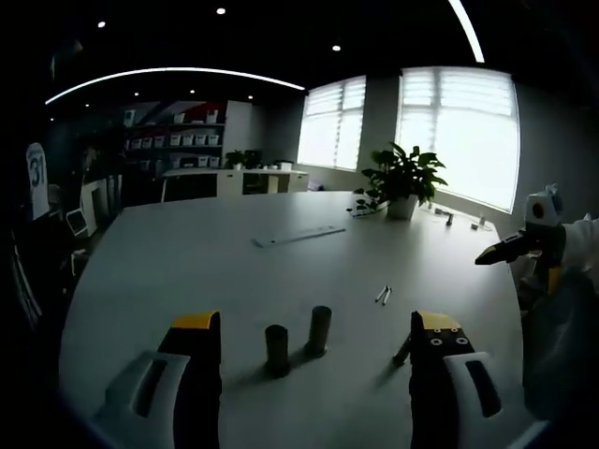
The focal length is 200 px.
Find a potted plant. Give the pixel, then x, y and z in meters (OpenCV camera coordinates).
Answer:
(403,178), at (0.412, -0.226, 0.801)

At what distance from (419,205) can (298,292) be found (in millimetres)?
864

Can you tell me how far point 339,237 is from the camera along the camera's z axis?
556 millimetres

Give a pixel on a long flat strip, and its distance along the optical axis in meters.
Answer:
(297, 237), 0.522 meters

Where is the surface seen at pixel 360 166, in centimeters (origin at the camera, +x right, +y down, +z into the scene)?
(77.1, -97.4, 295.9)

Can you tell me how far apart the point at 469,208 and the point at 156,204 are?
2.809 m

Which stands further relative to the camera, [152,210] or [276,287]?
[152,210]

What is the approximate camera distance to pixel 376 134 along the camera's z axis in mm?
2634

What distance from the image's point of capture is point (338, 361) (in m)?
0.184

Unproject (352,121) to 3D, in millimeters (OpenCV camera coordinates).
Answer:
(709, -1886, 3060)

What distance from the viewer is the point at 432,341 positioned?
0.069 m

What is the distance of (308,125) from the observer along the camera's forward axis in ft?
12.907

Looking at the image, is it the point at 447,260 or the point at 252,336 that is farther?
the point at 447,260

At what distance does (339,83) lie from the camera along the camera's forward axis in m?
3.098

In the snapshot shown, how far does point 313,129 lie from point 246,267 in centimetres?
411.5

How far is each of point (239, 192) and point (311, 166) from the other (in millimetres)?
1751

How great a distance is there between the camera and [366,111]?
2690mm

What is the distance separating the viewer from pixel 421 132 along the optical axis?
2.159 m

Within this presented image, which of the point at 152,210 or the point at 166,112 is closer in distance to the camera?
the point at 152,210
